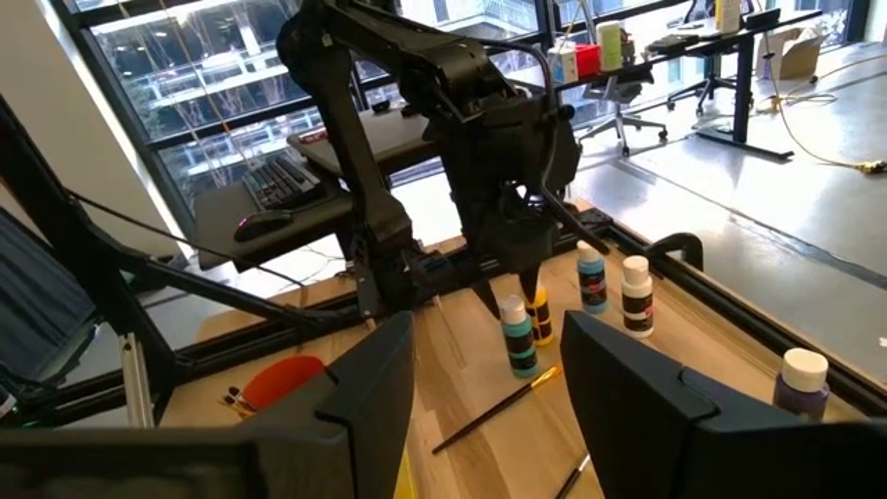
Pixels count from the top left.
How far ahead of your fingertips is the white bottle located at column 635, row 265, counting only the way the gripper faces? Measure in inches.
15 inches

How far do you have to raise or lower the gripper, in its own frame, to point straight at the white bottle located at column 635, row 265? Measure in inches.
down: 5 inches

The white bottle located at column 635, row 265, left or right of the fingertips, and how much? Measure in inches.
right: 8 inches

